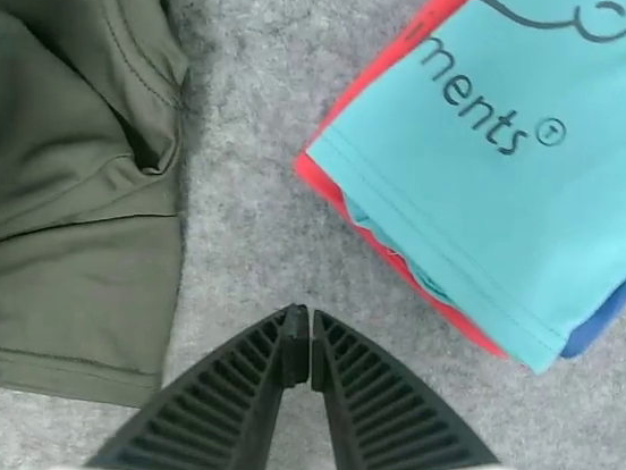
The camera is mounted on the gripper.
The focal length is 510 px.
Prompt: Determine whether point (79, 143) or point (229, 409) is closer to the camera.
Response: Point (229, 409)

Prompt: Determine whether the olive shirt at (61, 192) or point (352, 384) is closer to the camera.
Response: Point (352, 384)

Prompt: Determine whether point (245, 13) or point (540, 77) is closer to the camera.
Response: Point (540, 77)

Prompt: Distance of point (229, 409) relative to the olive shirt at (61, 192)?
Response: 0.197 m

Prompt: Please report the distance between the lens and point (191, 304).
Response: 0.271 m

Prompt: Work out how far point (501, 448) is from the camera's viewpoint.
Response: 0.284 m

Prompt: For the log: distance between point (540, 77) and point (501, 448)?
Response: 0.201 m

